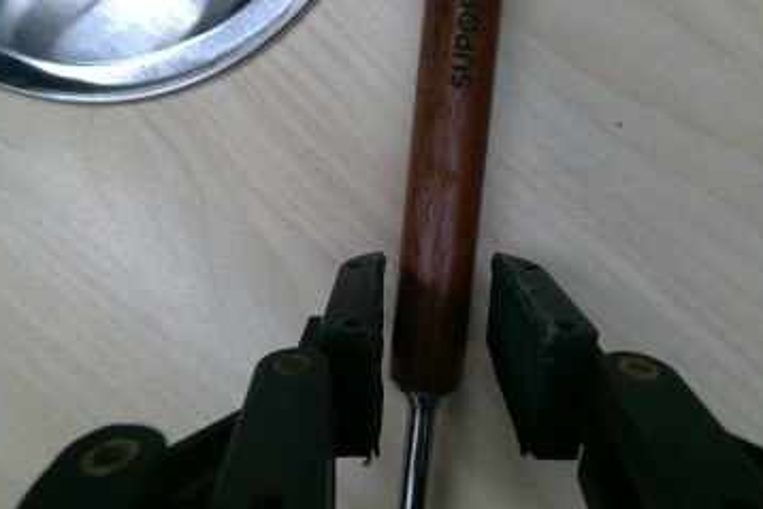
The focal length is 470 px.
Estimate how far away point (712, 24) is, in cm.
11.7
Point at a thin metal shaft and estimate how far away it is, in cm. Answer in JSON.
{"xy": [416, 448], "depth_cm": 9.2}
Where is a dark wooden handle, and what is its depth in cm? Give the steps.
Position in the image: (452, 160)
Opposite edges: (407, 191), (479, 198)
Apparent size = sqrt((479 - 407)**2 + (198 - 191)**2) = 72 px
Physical size ~ 1.4 cm
Distance from the camera = focal length * physical size / apparent size = 470 * 1.4 / 72 = 9.1 cm
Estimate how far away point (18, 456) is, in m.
0.124
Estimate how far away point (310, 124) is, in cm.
12.0
